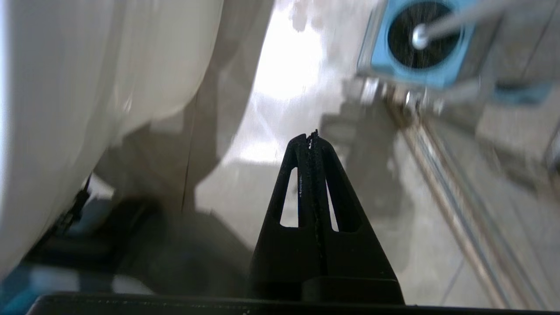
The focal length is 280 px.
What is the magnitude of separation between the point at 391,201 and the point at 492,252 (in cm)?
20.4

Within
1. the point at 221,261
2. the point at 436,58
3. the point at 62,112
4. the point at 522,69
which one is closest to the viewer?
the point at 62,112

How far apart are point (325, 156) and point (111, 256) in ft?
1.37

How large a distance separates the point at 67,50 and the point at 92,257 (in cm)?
33.7

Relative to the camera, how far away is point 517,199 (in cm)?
49.7

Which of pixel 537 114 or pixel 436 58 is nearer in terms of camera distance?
pixel 537 114

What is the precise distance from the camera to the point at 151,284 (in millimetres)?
377

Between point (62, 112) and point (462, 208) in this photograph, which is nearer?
point (62, 112)

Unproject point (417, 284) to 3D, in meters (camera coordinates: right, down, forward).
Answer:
(0.289, 0.270, 0.584)

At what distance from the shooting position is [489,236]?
1.680 feet

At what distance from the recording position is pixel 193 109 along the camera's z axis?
542 mm

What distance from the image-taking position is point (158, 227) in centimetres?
53.6

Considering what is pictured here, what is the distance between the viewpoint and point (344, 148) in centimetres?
53.4

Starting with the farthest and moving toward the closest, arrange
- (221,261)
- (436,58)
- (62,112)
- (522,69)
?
(221,261)
(522,69)
(436,58)
(62,112)

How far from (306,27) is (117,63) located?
334 millimetres

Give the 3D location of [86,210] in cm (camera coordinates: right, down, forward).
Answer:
(-35.9, 10.3, 52.5)

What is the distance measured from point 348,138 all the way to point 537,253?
406 mm

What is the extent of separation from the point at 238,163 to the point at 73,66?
39.6 cm

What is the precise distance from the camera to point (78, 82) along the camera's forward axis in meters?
0.19

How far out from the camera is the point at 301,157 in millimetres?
108

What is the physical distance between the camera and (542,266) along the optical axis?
51.5cm

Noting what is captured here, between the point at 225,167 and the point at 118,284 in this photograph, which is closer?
the point at 118,284

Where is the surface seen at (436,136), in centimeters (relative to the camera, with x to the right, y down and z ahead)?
(25.6, -3.1, 45.6)
